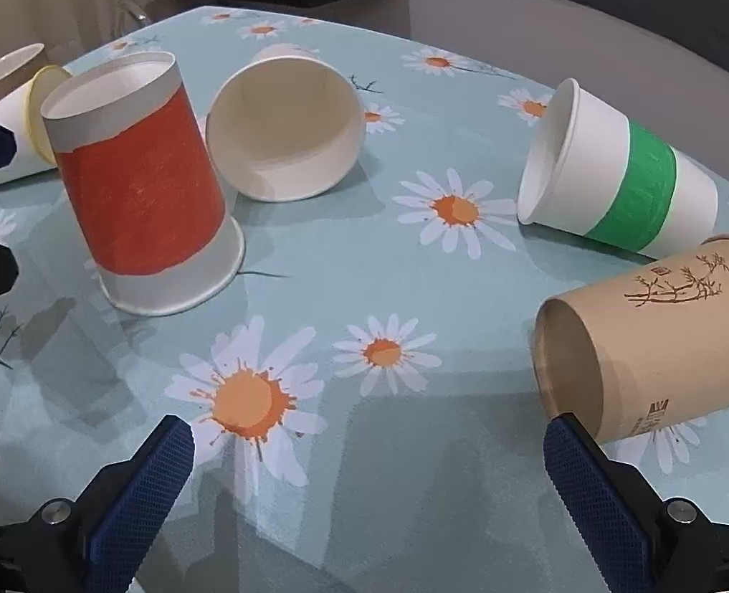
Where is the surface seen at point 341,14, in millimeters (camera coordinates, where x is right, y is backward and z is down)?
(-59, -987, -738)

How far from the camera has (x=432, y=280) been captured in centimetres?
18.5

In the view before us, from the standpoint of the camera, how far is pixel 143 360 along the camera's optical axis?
0.157 m

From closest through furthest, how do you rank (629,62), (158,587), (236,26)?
(158,587)
(236,26)
(629,62)

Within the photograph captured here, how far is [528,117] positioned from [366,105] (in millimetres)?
117

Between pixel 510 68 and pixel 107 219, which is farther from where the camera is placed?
pixel 510 68

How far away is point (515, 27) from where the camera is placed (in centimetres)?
73.4

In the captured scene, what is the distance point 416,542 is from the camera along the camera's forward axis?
120mm

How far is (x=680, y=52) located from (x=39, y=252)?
36.03 inches

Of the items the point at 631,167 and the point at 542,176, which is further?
the point at 542,176

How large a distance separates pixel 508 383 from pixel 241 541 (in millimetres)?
108

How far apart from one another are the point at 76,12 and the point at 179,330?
3.885 feet

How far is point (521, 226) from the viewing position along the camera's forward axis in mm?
209

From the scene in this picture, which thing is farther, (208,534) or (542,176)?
(542,176)

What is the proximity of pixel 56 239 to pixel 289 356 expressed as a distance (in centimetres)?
15.6

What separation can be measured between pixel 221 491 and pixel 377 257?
0.116 meters

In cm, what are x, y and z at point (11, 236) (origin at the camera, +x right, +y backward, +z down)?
(-21.3, -20.2, -3.6)

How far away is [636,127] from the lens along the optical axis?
0.527 ft

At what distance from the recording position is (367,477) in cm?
13.3

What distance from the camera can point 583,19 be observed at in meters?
0.631

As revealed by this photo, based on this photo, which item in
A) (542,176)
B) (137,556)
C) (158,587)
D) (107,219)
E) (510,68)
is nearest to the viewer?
(137,556)

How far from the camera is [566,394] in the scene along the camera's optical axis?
0.134 metres

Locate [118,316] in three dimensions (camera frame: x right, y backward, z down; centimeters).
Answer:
(-10.6, -17.0, 0.9)
